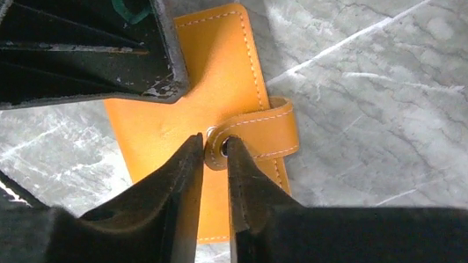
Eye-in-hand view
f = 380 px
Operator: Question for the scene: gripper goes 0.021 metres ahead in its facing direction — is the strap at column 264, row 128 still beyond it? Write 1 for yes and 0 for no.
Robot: 0
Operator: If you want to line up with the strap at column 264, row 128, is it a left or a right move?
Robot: right
